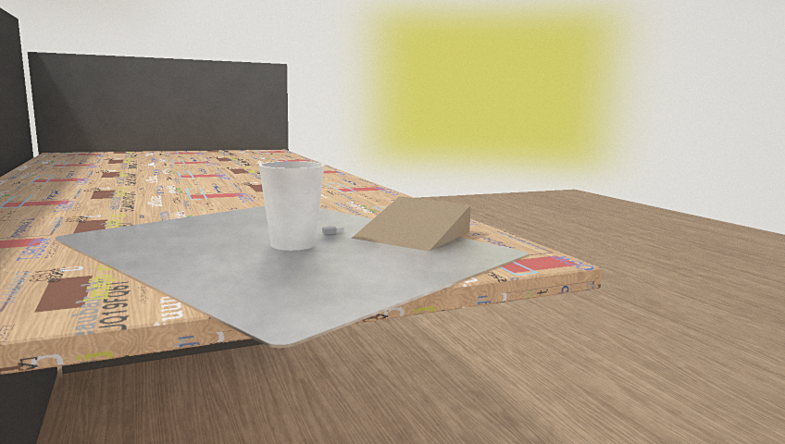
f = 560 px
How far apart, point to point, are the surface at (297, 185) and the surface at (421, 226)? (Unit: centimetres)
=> 19.3 centimetres.
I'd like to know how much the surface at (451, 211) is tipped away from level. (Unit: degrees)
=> 17 deg.
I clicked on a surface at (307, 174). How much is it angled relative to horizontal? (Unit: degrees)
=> 83 deg.
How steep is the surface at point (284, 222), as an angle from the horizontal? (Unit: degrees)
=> 83 deg.
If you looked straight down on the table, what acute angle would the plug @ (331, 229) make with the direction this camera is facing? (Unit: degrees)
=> 66 deg.
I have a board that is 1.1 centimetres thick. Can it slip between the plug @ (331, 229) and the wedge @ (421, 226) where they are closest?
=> Yep.
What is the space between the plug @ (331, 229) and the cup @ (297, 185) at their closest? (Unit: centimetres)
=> 3.6 centimetres.
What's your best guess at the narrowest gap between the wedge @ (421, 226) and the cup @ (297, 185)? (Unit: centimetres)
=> 5.5 centimetres.
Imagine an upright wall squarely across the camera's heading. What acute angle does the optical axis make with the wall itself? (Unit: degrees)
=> 78 deg.
